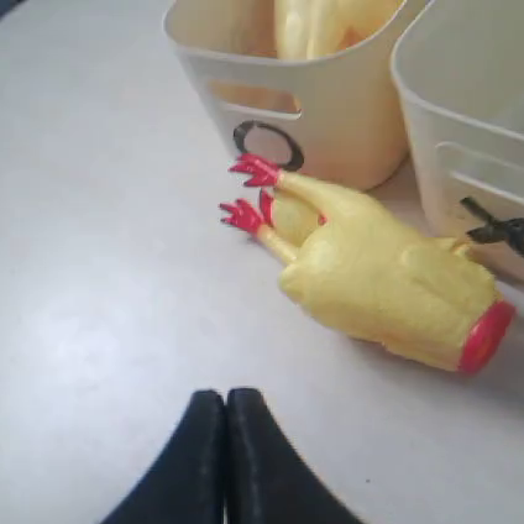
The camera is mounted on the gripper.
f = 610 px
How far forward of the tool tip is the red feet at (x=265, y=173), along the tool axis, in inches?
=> 13.6 inches.
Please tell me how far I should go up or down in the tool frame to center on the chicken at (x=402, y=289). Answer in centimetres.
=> Down 5.6 centimetres.
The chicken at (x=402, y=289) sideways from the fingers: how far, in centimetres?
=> Right 10.1 centimetres.
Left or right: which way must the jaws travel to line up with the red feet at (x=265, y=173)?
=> Right.
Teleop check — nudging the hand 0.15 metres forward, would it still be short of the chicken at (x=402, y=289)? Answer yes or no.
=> Yes.
